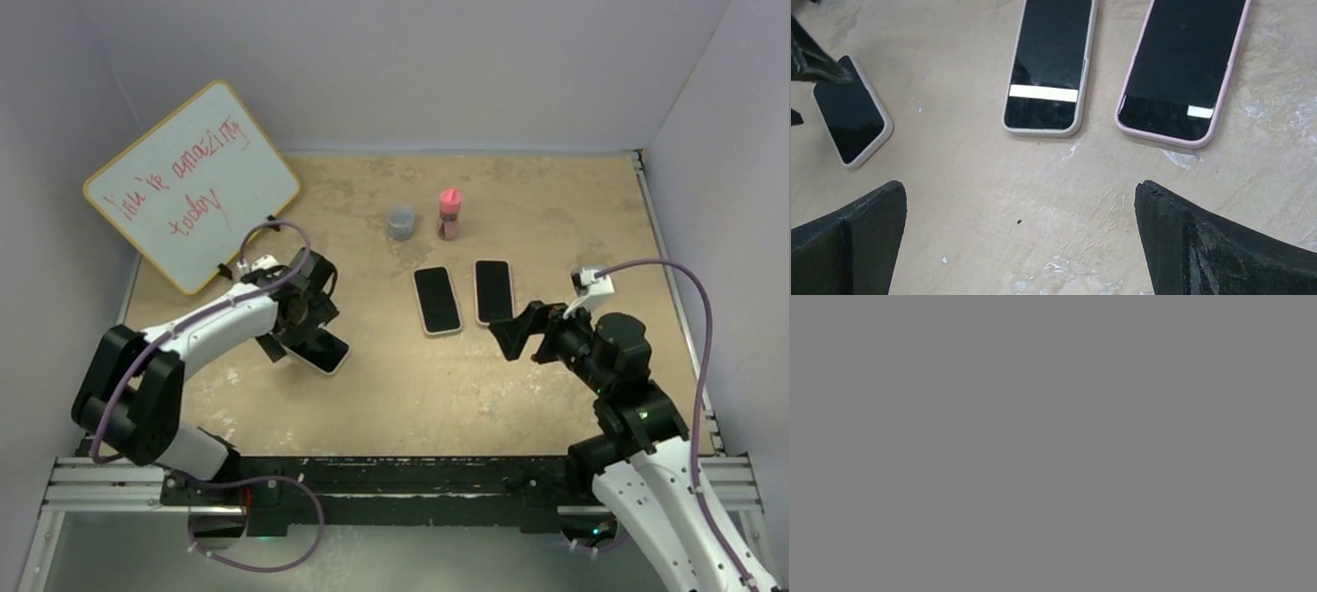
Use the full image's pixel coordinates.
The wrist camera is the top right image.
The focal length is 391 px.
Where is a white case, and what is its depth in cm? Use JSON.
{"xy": [1052, 60], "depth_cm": 35.8}
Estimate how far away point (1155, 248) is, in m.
0.13
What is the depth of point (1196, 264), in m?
0.10
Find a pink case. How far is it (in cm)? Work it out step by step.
Pixel: (1187, 56)
Endpoints: (1138, 40), (1233, 65)
Size in pixels = sqrt((1233 - 1138)**2 + (65 - 40)**2) = 98 px
True size ~ 7.6 cm
Depth = focal length * true size / size in pixels = 391 * 7.6 / 98 = 30.3 cm
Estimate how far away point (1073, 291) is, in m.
0.30
